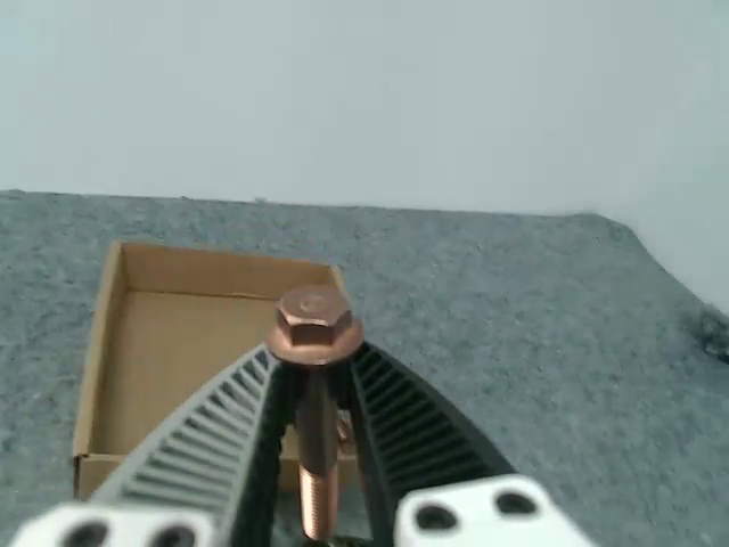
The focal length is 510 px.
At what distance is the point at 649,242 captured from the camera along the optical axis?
0.686 metres

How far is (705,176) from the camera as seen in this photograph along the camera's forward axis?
620mm

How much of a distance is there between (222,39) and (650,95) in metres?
0.510

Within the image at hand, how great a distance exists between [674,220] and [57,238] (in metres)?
0.678

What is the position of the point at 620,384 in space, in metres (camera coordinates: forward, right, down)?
(0.436, 0.217, 0.091)

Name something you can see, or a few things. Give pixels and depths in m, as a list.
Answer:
- copper bolt (314,341): 0.109 m

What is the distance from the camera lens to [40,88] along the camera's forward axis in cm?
36.4

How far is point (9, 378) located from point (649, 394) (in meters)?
0.464

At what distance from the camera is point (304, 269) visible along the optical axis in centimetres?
37.3

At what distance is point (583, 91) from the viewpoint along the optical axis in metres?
0.575

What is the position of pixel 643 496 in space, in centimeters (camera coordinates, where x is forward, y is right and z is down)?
(34.6, 18.8, 14.8)

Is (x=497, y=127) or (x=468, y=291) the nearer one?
(x=468, y=291)

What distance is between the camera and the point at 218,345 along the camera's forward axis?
0.334 metres

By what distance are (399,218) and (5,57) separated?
35.7 cm

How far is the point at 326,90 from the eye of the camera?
452 millimetres

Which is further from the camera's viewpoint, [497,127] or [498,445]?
[497,127]

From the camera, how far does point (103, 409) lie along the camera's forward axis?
0.898 feet

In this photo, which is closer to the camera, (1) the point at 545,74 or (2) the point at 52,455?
(2) the point at 52,455
